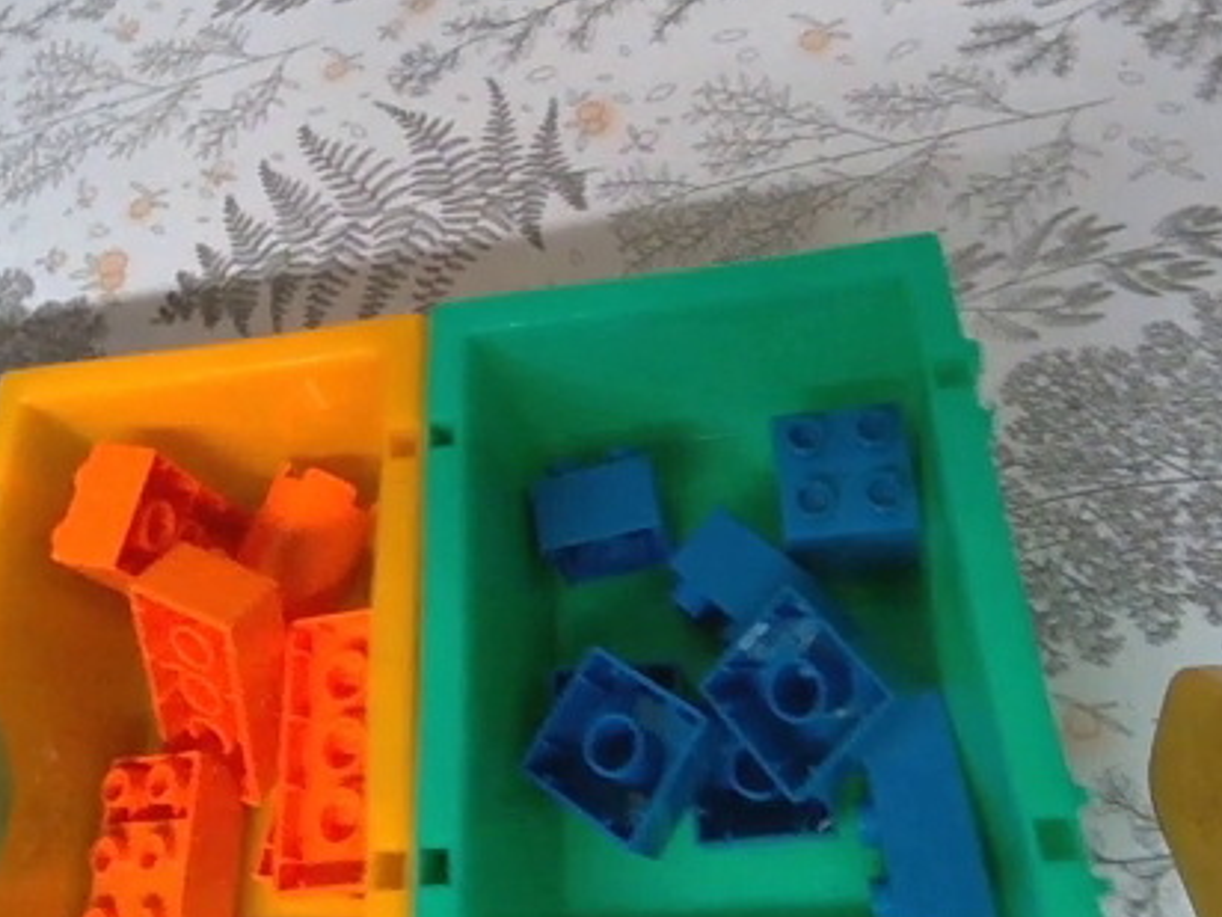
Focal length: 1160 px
- As the frame is displayed, does the green container at (680, 366) sit down or up from the blue brick at (790, 684)?
A) up
B) down
- A)
- In camera-relative terms, what left/right, up/down and forward/back movement carries the blue lego at (621, 749) to the position of the orange bin at (40, 633)?
A) right by 14.5 cm, up by 1.6 cm and forward by 3.2 cm
B) left by 14.5 cm, up by 1.6 cm and forward by 3.2 cm
- B)
- State whether the orange bin at (40, 633) lies to the right or left of the green container at (680, 366) as seen in the image.
A) left
B) right
- A)
